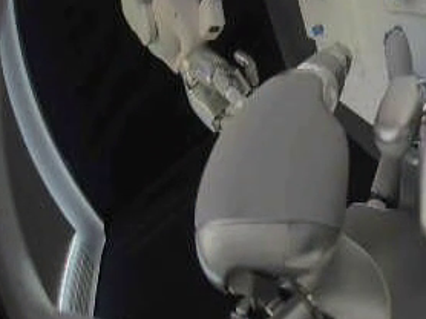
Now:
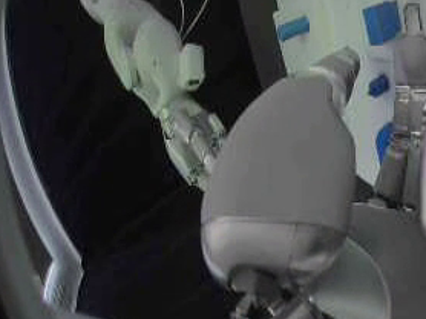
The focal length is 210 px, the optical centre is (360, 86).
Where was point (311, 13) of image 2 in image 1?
out of view
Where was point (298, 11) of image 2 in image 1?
out of view
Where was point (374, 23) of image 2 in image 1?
out of view
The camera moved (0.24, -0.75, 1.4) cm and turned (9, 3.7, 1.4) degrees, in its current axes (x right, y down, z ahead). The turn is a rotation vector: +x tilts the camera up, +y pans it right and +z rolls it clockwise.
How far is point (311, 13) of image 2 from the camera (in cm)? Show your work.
Match in image 1: out of view, so can't triangulate
Estimated depth ≈ 23.4 cm
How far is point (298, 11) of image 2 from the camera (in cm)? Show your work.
Match in image 1: out of view, so can't triangulate
Estimated depth ≈ 25.7 cm
